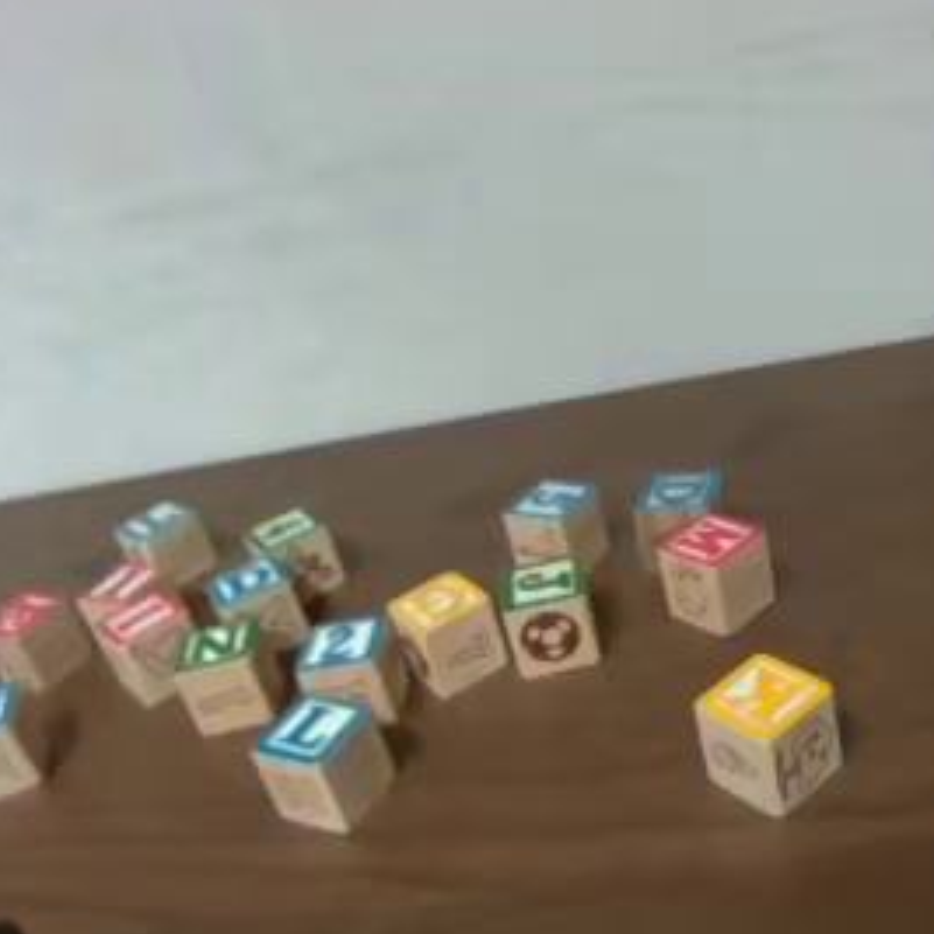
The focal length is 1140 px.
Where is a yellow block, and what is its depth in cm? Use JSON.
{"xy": [442, 599], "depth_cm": 40.9}
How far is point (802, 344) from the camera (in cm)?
59.2
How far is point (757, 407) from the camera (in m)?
0.562
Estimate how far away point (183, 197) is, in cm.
57.3
